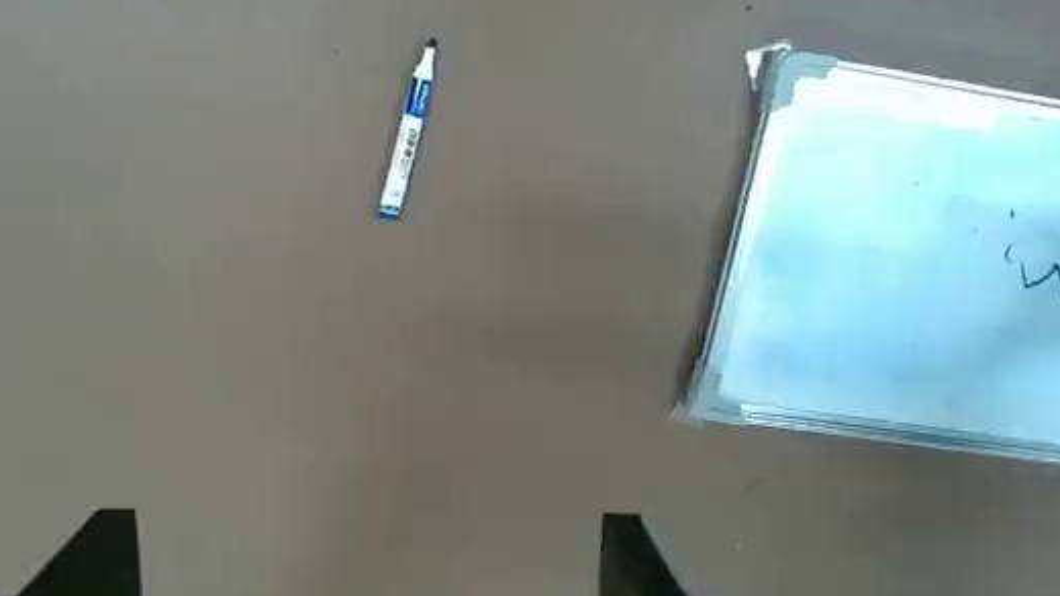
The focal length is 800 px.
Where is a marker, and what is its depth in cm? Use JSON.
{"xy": [423, 74], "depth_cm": 58.4}
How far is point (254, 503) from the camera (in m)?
0.659
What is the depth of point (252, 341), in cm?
63.0
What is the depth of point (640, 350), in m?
0.645
